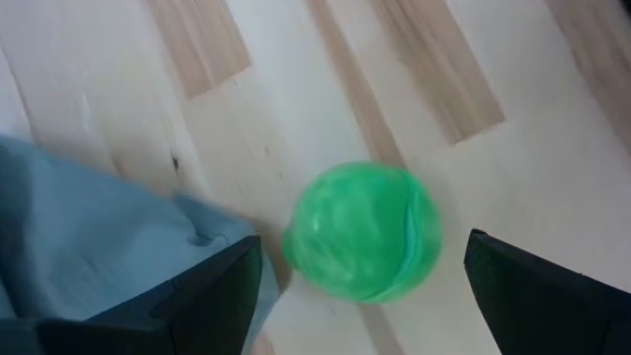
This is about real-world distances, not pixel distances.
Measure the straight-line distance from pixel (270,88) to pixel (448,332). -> ~131 mm
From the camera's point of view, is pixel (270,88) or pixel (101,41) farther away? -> Pixel (101,41), by depth.
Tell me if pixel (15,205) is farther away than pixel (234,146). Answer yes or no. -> no
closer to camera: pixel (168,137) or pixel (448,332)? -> Going with pixel (448,332).
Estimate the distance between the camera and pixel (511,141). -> 137 mm or so.
